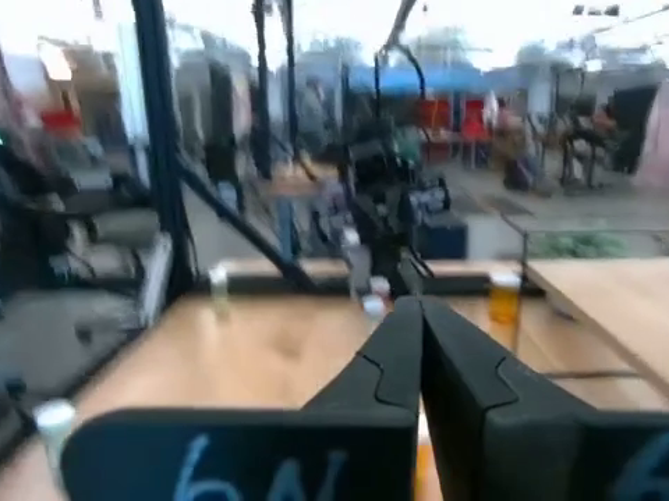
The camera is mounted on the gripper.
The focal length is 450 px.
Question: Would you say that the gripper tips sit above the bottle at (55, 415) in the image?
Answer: Yes

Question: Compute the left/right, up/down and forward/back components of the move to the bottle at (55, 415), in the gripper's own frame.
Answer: Left: 271 mm, down: 203 mm, forward: 203 mm

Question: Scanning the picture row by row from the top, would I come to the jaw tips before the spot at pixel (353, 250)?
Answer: No

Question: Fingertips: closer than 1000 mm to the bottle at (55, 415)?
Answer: Yes

